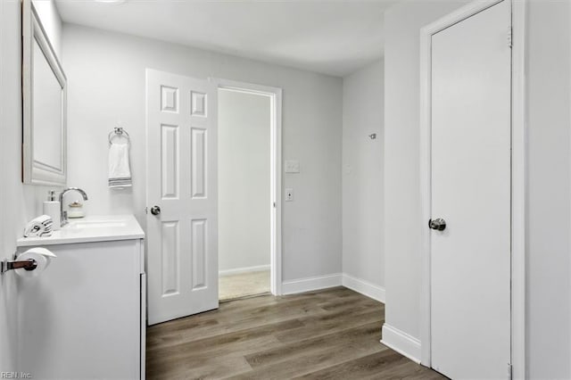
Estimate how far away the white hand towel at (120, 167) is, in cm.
253.5
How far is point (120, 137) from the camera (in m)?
2.600
